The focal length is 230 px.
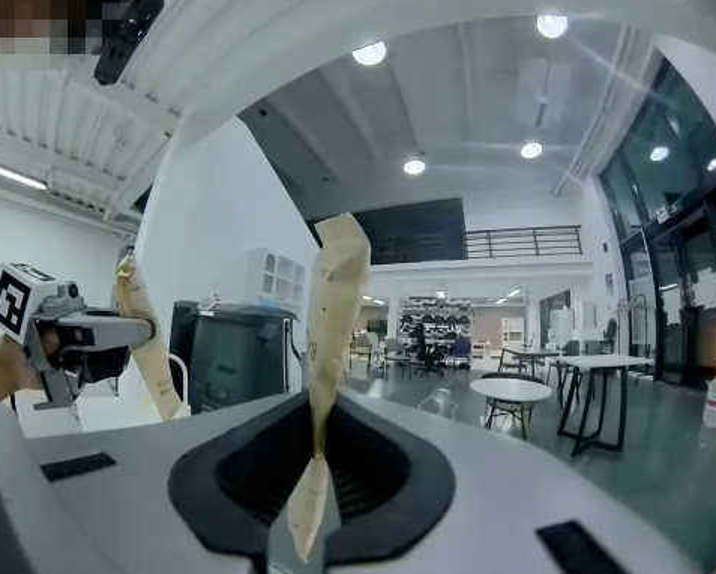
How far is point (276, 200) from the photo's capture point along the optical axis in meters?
3.29

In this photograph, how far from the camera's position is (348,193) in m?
7.51

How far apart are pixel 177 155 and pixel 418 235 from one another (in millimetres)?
6764

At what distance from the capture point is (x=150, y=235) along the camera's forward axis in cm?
91.9

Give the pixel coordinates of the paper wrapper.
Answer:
(324, 352)

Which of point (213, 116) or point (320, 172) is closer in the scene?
point (213, 116)

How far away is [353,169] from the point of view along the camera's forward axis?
7.24m

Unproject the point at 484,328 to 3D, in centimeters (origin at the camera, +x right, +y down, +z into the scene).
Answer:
(560.9, 182.1, 960.4)

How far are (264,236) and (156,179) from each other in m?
2.00

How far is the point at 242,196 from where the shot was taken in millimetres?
2600

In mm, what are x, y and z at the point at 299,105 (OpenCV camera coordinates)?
(-1355, -4679, 4734)

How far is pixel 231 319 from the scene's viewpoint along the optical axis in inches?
44.16

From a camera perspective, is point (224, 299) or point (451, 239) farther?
point (451, 239)

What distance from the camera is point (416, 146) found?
19.926 feet

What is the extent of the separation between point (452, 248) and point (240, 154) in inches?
235.10

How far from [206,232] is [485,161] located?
7439mm

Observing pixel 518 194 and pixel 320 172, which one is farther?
pixel 320 172

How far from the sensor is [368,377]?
14.137 ft
